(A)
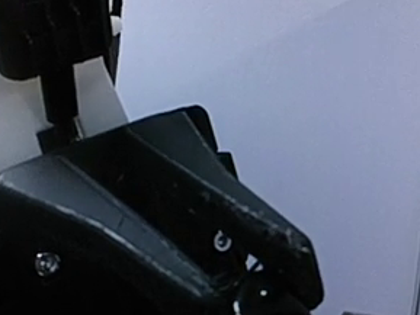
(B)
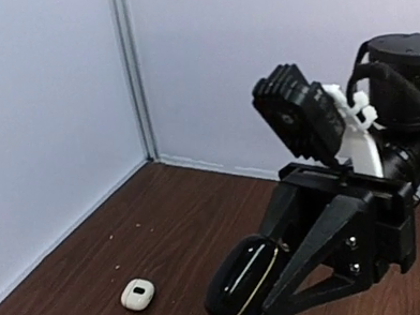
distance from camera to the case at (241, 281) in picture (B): 7.0 inches.
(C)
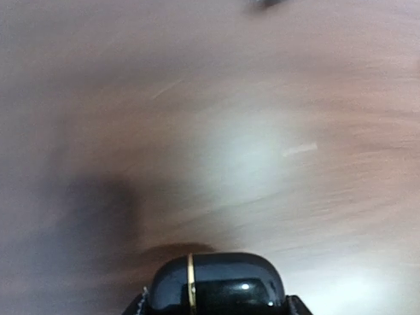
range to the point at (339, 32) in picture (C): 5.8 inches.
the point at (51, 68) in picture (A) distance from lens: 5.7 inches.
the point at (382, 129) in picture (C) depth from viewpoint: 5.6 inches.
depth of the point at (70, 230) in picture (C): 4.8 inches.
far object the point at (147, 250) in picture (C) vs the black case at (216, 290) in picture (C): The point at (147, 250) in picture (C).
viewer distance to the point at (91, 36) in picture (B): 29.2 inches.
